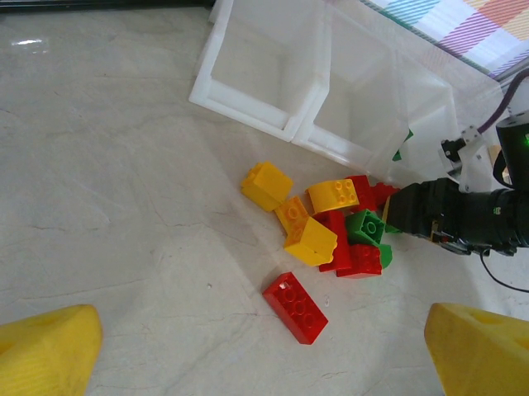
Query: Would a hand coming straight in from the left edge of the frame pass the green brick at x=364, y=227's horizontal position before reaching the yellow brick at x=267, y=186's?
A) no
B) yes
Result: A
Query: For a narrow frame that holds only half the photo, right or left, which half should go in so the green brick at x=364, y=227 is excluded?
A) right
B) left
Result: B
